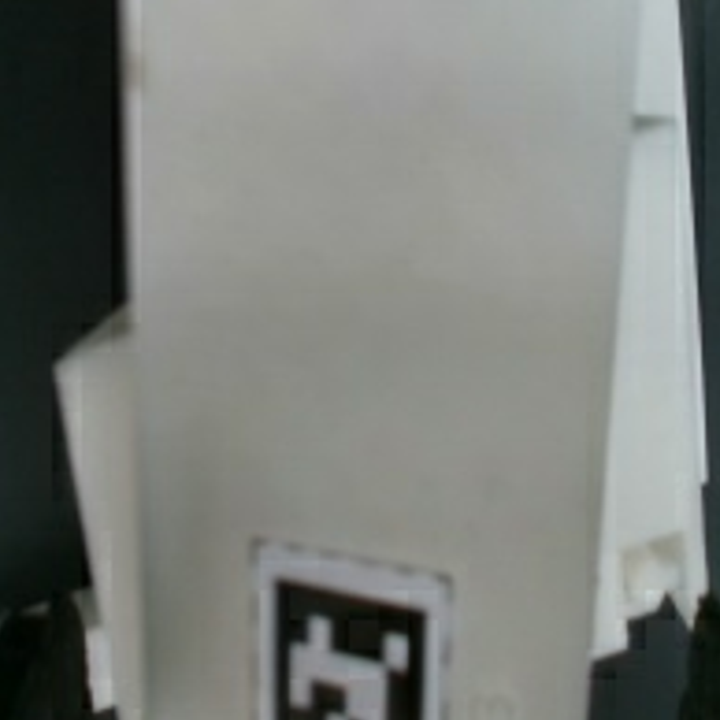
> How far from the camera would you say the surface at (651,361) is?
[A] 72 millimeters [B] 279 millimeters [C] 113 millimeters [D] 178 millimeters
[C]
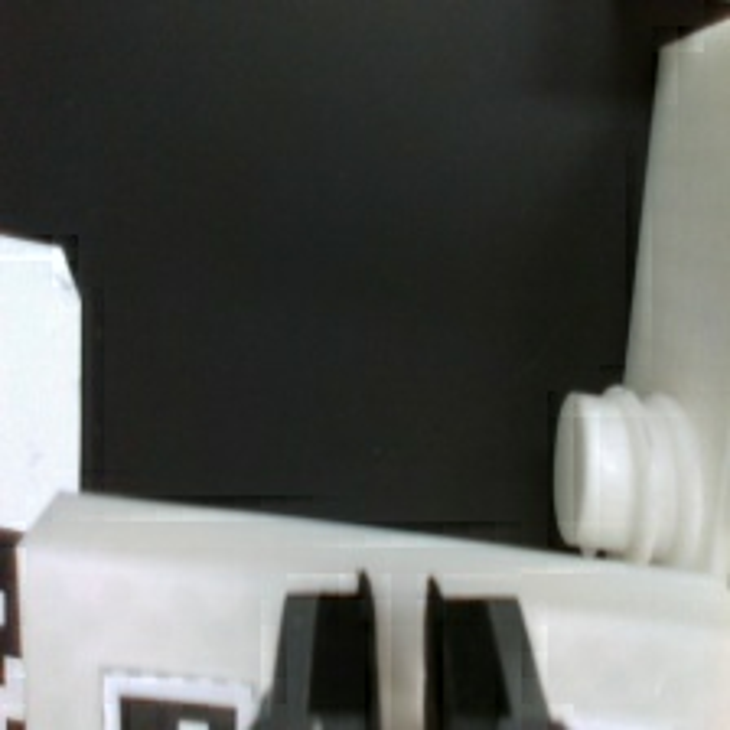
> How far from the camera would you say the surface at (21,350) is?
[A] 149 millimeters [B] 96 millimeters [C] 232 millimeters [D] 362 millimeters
[A]
